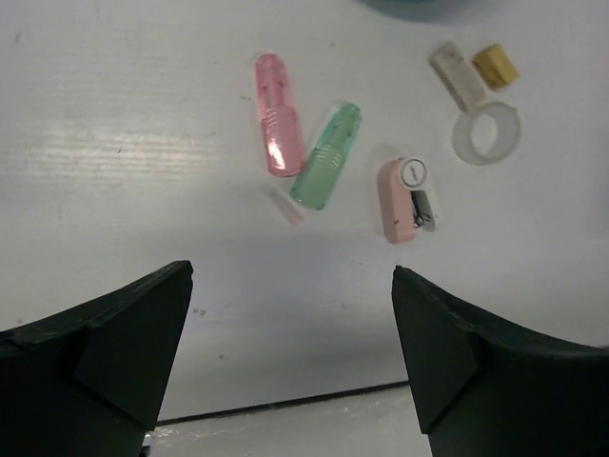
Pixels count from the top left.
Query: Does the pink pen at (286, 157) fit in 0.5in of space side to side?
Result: No.
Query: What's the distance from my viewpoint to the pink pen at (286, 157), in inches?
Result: Maybe 10.5in.
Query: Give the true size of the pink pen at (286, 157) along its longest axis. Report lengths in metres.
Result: Roughly 0.084m.
